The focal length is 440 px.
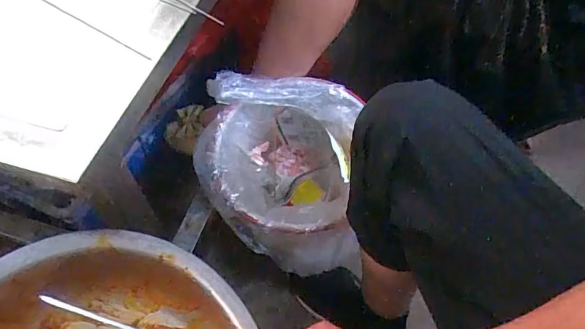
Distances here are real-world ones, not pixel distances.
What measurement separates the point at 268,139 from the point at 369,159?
33.3 cm

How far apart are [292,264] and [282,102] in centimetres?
24.3

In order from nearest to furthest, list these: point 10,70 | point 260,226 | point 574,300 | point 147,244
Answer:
point 574,300, point 10,70, point 147,244, point 260,226

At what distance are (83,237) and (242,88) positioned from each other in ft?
0.957

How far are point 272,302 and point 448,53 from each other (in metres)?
0.490

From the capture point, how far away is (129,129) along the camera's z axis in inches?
28.67

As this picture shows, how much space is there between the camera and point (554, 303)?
13.17 inches

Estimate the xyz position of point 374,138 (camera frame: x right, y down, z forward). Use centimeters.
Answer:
(8.1, -2.6, 44.1)

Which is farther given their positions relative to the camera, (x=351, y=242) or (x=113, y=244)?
(x=351, y=242)

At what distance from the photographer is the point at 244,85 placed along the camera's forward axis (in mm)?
628

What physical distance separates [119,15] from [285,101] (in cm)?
28.5

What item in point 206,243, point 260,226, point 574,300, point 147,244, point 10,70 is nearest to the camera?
point 574,300

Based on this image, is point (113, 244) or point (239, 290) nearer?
point (113, 244)

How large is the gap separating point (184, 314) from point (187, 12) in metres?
0.319

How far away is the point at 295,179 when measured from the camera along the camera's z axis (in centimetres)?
77.4

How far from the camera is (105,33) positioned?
1.331 ft

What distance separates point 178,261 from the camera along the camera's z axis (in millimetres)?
442

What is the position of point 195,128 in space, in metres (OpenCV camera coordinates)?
(-0.166, -0.062, 0.758)

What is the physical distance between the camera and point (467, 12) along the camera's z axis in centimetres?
58.2

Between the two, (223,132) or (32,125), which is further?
(223,132)

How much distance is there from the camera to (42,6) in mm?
432

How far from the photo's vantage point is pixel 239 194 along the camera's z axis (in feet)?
1.970

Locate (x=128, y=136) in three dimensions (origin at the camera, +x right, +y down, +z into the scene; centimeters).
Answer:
(-27.4, -4.7, 73.4)
